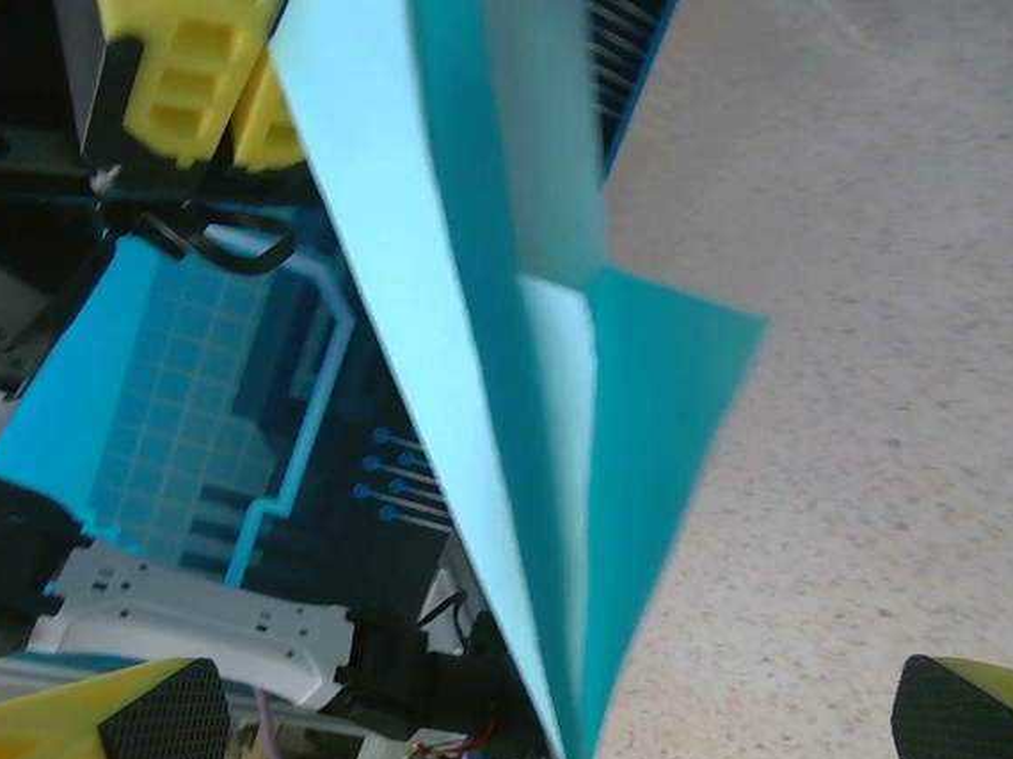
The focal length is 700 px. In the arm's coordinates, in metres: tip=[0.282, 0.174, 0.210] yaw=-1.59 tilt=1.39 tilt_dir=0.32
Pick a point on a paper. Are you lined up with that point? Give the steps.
Paper: at (569, 386)
Spot straight below the gripper: right of the image
Gap right in the image ≈ 0.019 m (measured parallel to the ground, though from here the point appears left of the landing spot)
Gap up in the image ≈ 0.036 m
Image right, in the arm's axes = (cos(yaw), sin(yaw)) = (cos(-1.59), sin(-1.59)) = (-0.019, -1.000)
Image up, in the arm's axes = (-sin(yaw), cos(yaw)) = (1.000, -0.019)
Move = gap right × image right + gap up × image up = 0.019 × (-0.019, -1.000) + 0.036 × (1.000, -0.019) = (0.036, -0.020) m
New position = tip + move = (0.282, 0.174) + (0.036, -0.020) = (0.318, 0.154) m
Length of the move = √(0.036² + (-0.020)²) = 0.041 m
Lined up (within 0.02 m)? 0.041 ≥ 0.02, so no
